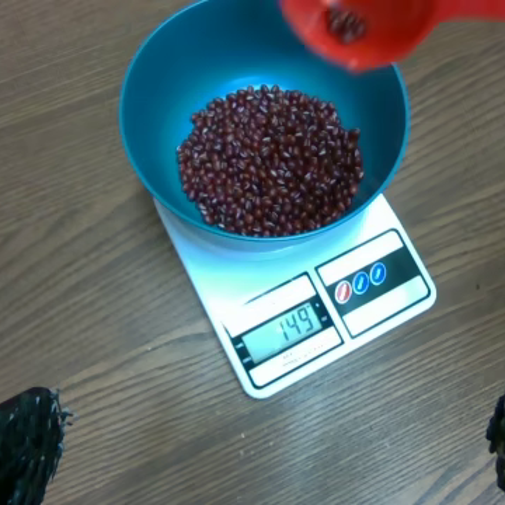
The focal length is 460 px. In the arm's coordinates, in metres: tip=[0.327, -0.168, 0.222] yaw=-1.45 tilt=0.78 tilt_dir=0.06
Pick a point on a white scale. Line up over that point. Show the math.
White scale: pixel (302, 300)
Going straight down, the gripper lands at: (262, 409)
Gap right in the image ≈ 0.026 m
Gap up in the image ≈ 0.072 m
Image right, in the arm's axes = (cos(yaw), sin(yaw)) = (cos(-1.45), sin(-1.45)) = (0.121, -0.993)
Image up, in the arm's axes = (-sin(yaw), cos(yaw)) = (0.993, 0.121)
Move = gap right · image right + gap up · image up = 0.026 · (0.121, -0.993) + 0.072 · (0.993, 0.121) = (0.075, -0.017) m
Target = tip + move = (0.327, -0.168) + (0.075, -0.017) = (0.402, -0.185) m
Distance to move = √(0.075² + (-0.017)²) = 0.077 m
Lined up before moving (within 0.02 m)? 0.077 ≥ 0.02, so no
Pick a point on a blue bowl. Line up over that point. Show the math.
Blue bowl: pixel (223, 48)
Going straight down, the gripper lands at: (262, 409)
Gap right in the image ≈ -0.033 m
Gap up in the image ≈ 0.237 m
Image right, in the arm's axes = (cos(yaw), sin(yaw)) = (cos(-1.45), sin(-1.45)) = (0.121, -0.993)
Image up, in the arm's axes = (-sin(yaw), cos(yaw)) = (0.993, 0.121)
Move = gap right · image right + gap up · image up = -0.033 · (0.121, -0.993) + 0.237 · (0.993, 0.121) = (0.231, 0.061) m
Target = tip + move = (0.327, -0.168) + (0.231, 0.061) = (0.558, -0.107) m
Distance to move = √(0.231² + 0.061²) = 0.239 m
Lined up before moving (within 0.02 m)? 0.239 ≥ 0.02, so no
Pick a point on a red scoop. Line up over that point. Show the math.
Red scoop: pixel (401, 20)
Going straight down, the gripper lands at: (262, 409)
Gap right in the image ≈ 0.046 m
Gap up in the image ≈ 0.141 m
Image right, in the arm's axes = (cos(yaw), sin(yaw)) = (cos(-1.45), sin(-1.45)) = (0.121, -0.993)
Image up, in the arm's axes = (-sin(yaw), cos(yaw)) = (0.993, 0.121)
Move = gap right · image right + gap up · image up = 0.046 · (0.121, -0.993) + 0.141 · (0.993, 0.121) = (0.146, -0.029) m
Target = tip + move = (0.327, -0.168) + (0.146, -0.029) = (0.473, -0.197) m
Distance to move = √(0.146² + (-0.029)²) = 0.149 m
Lined up before moving (within 0.02 m)? 0.149 ≥ 0.02, so no
